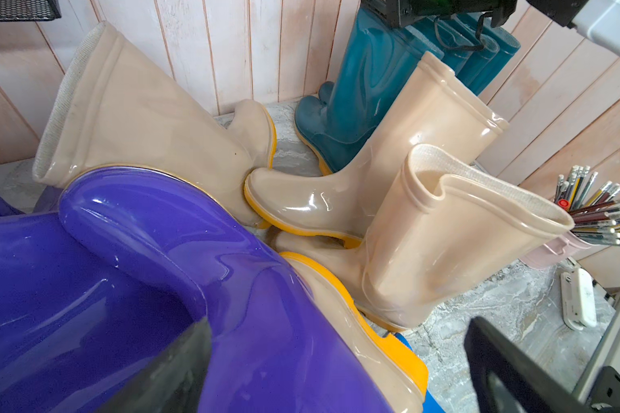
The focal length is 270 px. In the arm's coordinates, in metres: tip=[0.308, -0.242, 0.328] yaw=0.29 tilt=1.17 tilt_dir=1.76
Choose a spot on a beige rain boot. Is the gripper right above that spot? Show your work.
Beige rain boot: pixel (330, 205)
Spot straight below the gripper: (303, 368)
Offset right in the picture ≈ 0.035 m
Offset up in the picture ≈ 0.185 m
Picture right, in the arm's axes = (cos(yaw), sin(yaw)) = (cos(0.29), sin(0.29)) = (0.958, 0.286)
Picture up, in the arm's axes = (-sin(yaw), cos(yaw)) = (-0.286, 0.958)
Move = offset right × picture right + offset up × picture up = 0.035 × (0.958, 0.286) + 0.185 × (-0.286, 0.958) = (-0.019, 0.187) m
Goal = tip + move = (0.308, -0.242) + (-0.019, 0.187) = (0.289, -0.055) m
Distance to move = √((-0.019)² + 0.187²) = 0.188 m
Lined up (within 0.02 m)? 0.188 ≥ 0.02, so no
